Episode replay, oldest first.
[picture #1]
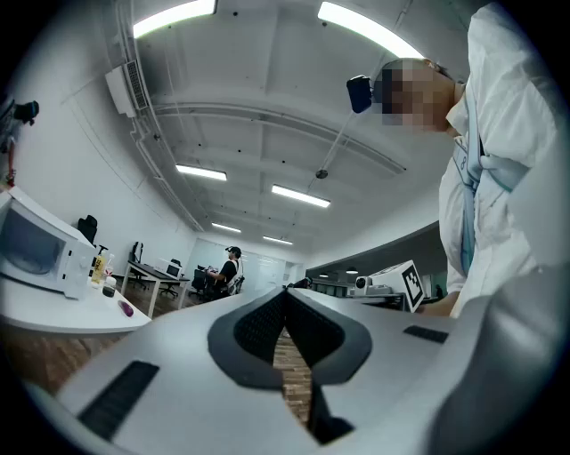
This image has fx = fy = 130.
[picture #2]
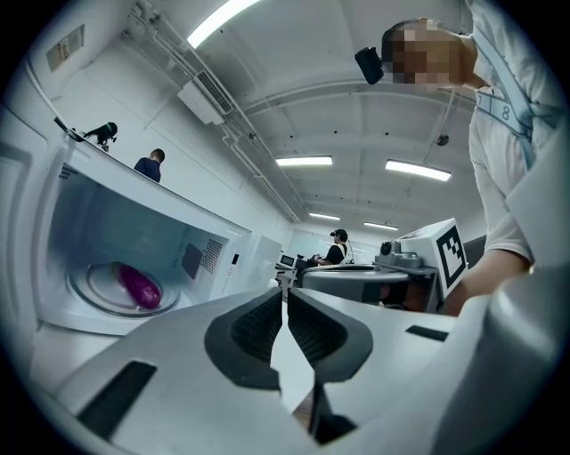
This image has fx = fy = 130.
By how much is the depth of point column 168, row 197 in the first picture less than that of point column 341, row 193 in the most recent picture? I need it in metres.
1.1

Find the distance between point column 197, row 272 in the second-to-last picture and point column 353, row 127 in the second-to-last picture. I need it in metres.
6.0

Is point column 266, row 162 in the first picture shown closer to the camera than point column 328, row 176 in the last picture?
Yes.

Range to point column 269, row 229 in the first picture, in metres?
6.1

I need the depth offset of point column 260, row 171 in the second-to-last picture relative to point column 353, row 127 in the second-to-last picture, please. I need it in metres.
1.6

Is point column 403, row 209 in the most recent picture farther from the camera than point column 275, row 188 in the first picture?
Yes.

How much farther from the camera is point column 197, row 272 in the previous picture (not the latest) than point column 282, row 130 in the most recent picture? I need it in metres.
1.5

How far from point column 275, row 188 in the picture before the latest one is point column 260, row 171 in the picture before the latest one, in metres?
1.1

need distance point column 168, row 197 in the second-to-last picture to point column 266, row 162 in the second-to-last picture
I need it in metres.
3.4

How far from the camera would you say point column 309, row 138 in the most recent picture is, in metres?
2.8

